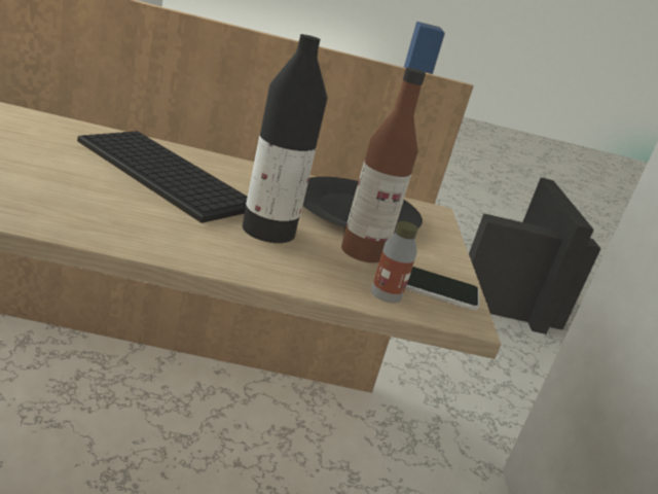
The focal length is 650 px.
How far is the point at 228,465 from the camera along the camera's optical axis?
4.842 ft

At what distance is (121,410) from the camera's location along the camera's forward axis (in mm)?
1552

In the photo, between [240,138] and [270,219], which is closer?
[270,219]

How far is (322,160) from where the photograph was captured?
154.4 cm

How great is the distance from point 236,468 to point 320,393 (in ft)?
1.223

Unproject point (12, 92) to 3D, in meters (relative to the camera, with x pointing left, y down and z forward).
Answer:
(0.732, -0.358, 1.499)

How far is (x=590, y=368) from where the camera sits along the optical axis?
1.352m

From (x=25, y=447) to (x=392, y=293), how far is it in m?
0.946

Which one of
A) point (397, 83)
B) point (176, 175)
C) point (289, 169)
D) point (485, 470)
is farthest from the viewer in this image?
point (485, 470)

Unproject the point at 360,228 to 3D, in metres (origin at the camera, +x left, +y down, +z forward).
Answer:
(-0.049, -0.028, 1.015)

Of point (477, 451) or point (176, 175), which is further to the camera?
point (477, 451)

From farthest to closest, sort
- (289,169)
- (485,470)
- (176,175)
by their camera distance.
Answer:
(485,470) > (176,175) > (289,169)

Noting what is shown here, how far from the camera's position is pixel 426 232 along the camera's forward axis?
120.7cm

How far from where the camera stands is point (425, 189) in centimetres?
156.8

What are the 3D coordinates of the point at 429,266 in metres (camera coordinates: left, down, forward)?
(-0.167, 0.032, 1.077)

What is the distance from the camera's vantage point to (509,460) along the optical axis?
1.649 m

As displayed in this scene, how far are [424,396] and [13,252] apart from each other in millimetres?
1299

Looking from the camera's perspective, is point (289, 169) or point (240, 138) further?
point (240, 138)

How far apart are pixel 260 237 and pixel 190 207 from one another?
0.407 feet

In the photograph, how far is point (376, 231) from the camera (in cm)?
101.0

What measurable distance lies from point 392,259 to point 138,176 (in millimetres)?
475

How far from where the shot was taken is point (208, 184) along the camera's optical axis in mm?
1121

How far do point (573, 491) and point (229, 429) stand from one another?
785 millimetres
